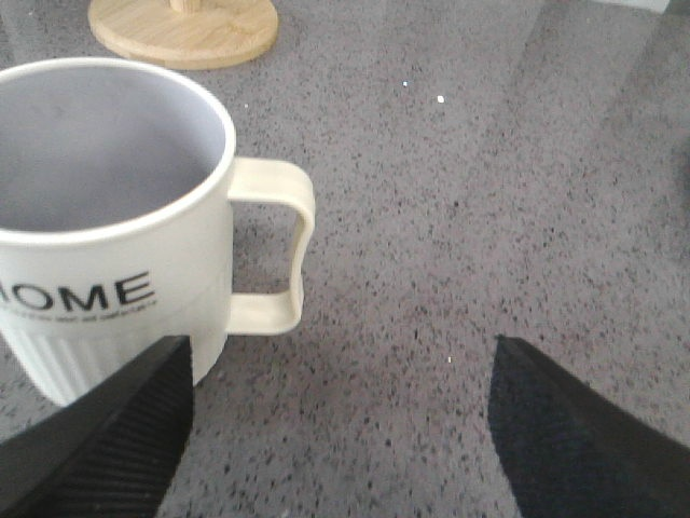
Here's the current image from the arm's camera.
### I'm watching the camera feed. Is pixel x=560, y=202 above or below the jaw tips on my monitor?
Above.

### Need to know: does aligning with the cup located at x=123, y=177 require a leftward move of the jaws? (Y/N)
Y.

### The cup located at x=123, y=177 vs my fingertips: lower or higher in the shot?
Higher.

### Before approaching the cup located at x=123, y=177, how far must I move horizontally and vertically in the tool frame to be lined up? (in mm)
left by 87 and up by 24

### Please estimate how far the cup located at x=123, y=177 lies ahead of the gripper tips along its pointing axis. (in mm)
102

